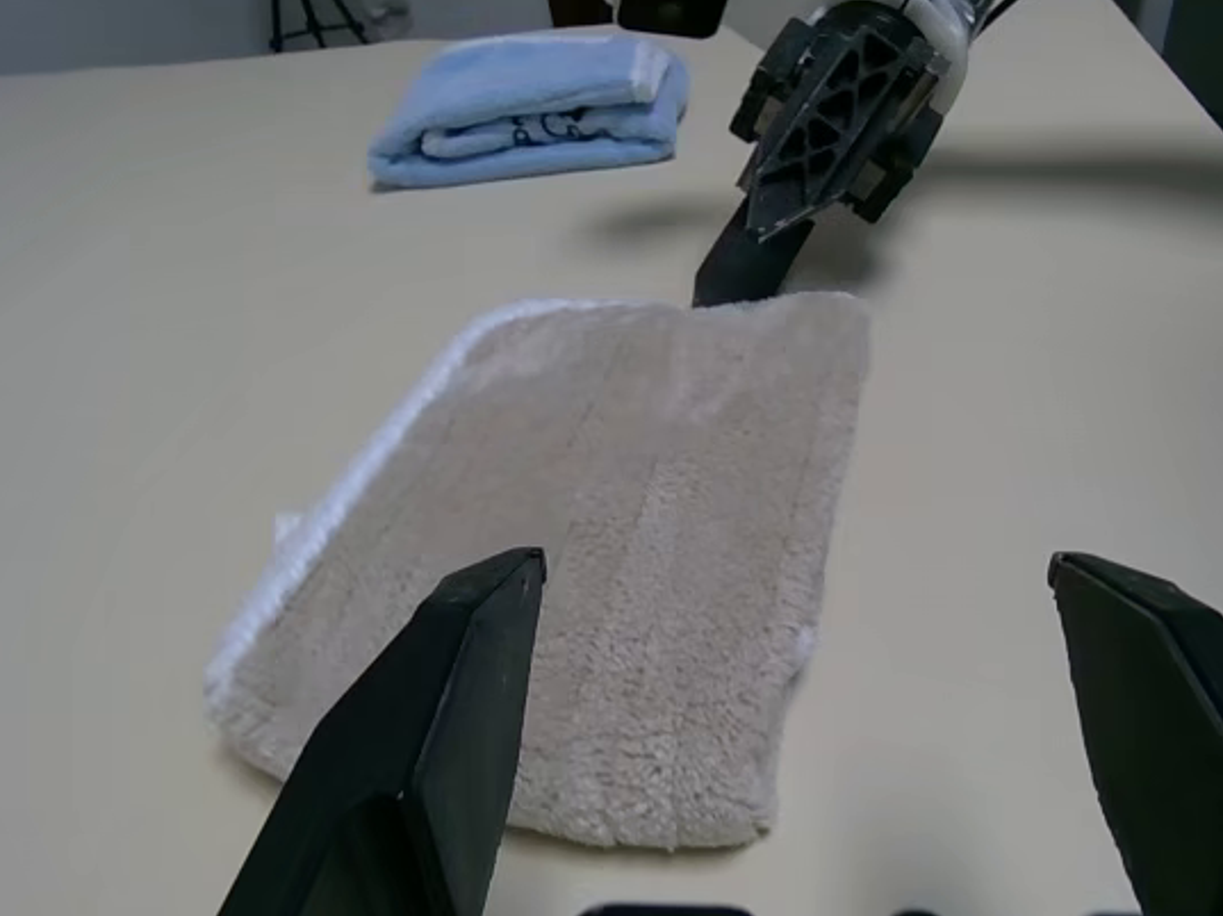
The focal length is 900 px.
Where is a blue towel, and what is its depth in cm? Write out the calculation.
Position in the image: (543, 103)
Edge pixels: (392, 120), (686, 88)
Size in pixels = sqrt((686 - 392)^2 + (120 - 88)^2) = 296 px
Actual size: about 16.9 cm
Distance = focal length * actual size / size in pixels = 900 * 16.9 / 296 = 51.4 cm
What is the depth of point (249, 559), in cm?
27.6
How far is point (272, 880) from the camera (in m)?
0.068
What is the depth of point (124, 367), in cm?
38.0
